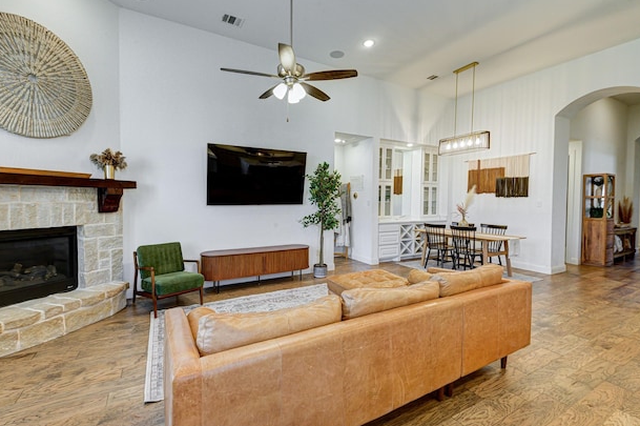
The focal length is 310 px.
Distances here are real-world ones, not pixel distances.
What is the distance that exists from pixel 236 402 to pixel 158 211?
3642mm

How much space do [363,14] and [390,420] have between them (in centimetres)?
451

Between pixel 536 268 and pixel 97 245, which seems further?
pixel 536 268

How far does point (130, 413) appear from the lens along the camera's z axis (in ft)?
6.51

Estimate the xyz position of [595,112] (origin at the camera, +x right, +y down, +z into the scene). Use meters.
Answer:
(6.29, -2.31, 7.08)

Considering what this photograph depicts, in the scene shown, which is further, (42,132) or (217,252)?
(217,252)

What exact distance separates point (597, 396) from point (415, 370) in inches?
58.3

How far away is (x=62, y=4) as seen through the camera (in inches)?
133

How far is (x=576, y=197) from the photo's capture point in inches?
274

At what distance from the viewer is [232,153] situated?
4.77 metres

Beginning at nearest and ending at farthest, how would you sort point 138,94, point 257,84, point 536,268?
point 138,94 < point 257,84 < point 536,268

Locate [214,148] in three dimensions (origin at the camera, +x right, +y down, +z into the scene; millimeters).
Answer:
(-1589, -968, 4604)

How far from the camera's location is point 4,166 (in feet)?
9.89

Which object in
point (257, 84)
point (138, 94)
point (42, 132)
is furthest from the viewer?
point (257, 84)

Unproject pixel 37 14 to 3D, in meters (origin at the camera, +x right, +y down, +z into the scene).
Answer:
(-2.98, -2.10, 3.19)

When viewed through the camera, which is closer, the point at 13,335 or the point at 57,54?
the point at 13,335

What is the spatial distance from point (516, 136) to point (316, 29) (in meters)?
4.63

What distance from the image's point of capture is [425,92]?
718 centimetres

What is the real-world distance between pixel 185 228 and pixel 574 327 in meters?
5.00

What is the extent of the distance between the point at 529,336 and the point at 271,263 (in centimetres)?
341

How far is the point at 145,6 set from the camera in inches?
156

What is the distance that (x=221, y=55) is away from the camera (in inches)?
186

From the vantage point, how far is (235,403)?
52.6 inches
